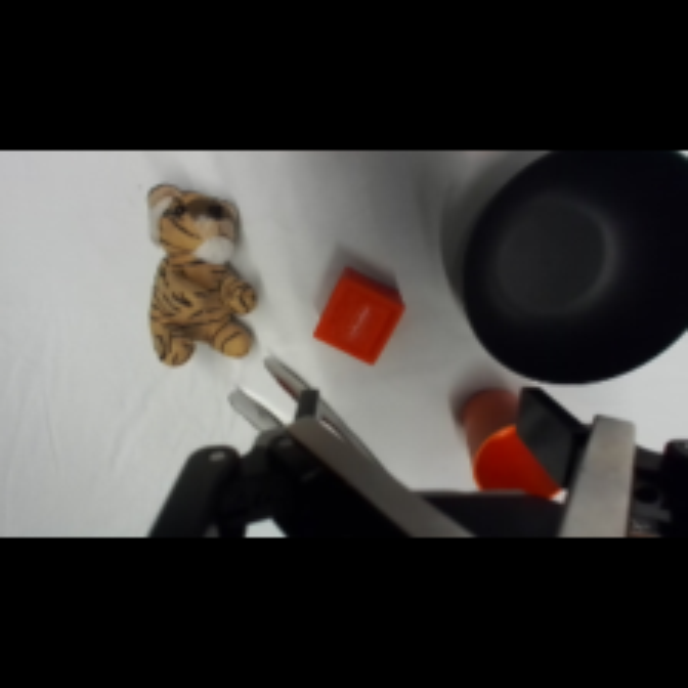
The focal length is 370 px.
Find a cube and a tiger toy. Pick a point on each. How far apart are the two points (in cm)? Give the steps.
Cube: at (360, 314), depth ~ 30.0 cm
Tiger toy: at (195, 271), depth ~ 30.4 cm
Gap across the image ~ 14.0 cm
Depth gap = 30.4 - 30.0 = 0.4 cm
Distance = sqrt(gap across the image**2 + depth gap**2) = sqrt(14.0**2 + 0.4**2) = 14.0 cm
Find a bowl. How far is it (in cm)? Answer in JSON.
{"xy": [582, 265], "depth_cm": 32.0}
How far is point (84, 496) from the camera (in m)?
0.438
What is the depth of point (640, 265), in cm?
30.0
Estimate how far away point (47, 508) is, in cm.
44.7
